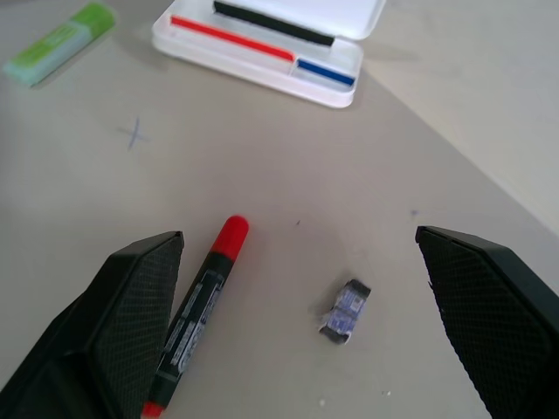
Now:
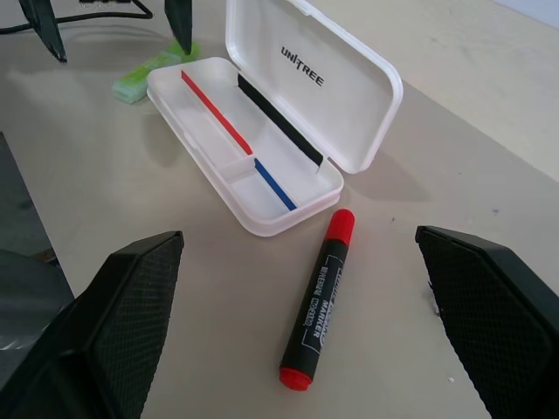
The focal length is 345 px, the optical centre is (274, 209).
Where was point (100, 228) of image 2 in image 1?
out of view
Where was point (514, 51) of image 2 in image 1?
[479, 18]
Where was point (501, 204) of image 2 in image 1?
[423, 203]
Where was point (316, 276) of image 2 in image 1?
[189, 294]
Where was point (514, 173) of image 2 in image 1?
[445, 166]
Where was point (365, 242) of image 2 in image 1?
[261, 249]
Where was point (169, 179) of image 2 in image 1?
[57, 180]
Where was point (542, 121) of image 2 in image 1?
[491, 104]
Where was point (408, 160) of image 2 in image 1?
[329, 152]
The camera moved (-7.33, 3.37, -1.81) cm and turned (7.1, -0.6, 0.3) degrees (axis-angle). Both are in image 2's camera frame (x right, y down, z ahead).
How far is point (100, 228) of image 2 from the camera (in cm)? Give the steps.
Same point in image 1: out of view, so can't triangulate
Estimated depth ≈ 23.3 cm
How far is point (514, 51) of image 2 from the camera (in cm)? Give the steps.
Same point in image 1: (479, 18)
Lens distortion: small
Without the rotation = (479, 18) rotated by (-7.1, 0.6, -0.3) degrees = (471, 69)
Parallax in x = 471 − 514 = -43 px
Pixels from centre = 471 − 274 = 197 px
Depth = (focal length × move right − pixels from centre × move ahead) ÷ parallax = (345 × (-7.33) − 197 × (-1.81)) ÷ (-43) = (-2528.85 − (-356.57)) ÷ (-43) = -2172.28 ÷ (-43) = 50.5 cm
